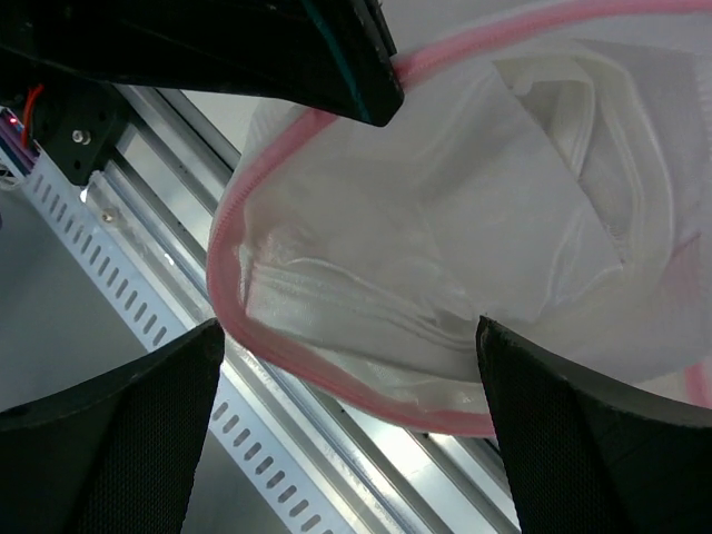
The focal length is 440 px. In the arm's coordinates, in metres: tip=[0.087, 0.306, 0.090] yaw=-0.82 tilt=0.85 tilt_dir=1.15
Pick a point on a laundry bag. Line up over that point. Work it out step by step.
Laundry bag: pixel (530, 195)
Going straight down, the gripper lands at: (348, 328)
Offset right in the image: about 0.056 m
Offset up in the image: about 0.048 m
Image right, in the arm's axes = (cos(yaw), sin(yaw)) = (cos(-0.82), sin(-0.82)) = (0.682, -0.731)
Image up, in the arm's axes = (-sin(yaw), cos(yaw)) = (0.731, 0.682)
Move = offset right * image right + offset up * image up = 0.056 * (0.682, -0.731) + 0.048 * (0.731, 0.682) = (0.073, -0.008) m
Goal = tip + move = (0.087, 0.306) + (0.073, -0.008) = (0.160, 0.298) m
Length of the move = sqrt(0.073^2 + (-0.008)^2) = 0.073 m
Lined up before the move (within 0.02 m)? 0.073 >= 0.02, so no
